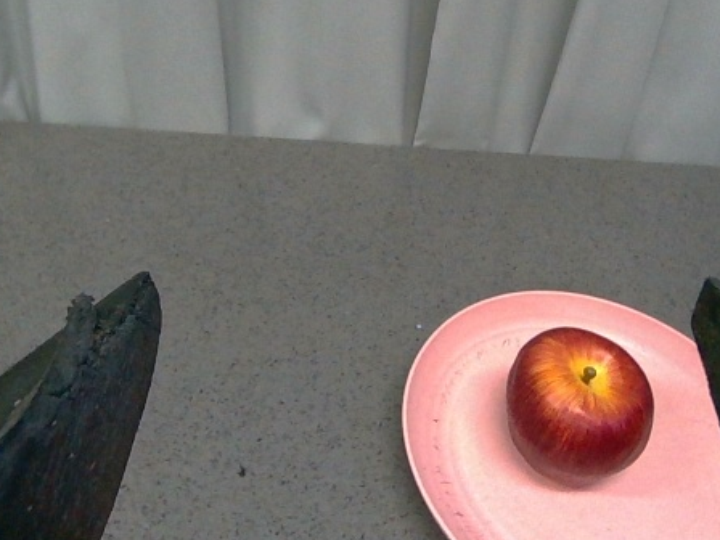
To set a sponge in the opposite half of the image from the apple, should the robot put it in the right or left half?
A. left
B. right
Answer:
A
In normalised coordinates running from -1 at the right edge to +1 at the left edge, is the plate located at (611,511)'s horizontal coordinate positive or negative?
A. negative
B. positive
Answer:
A
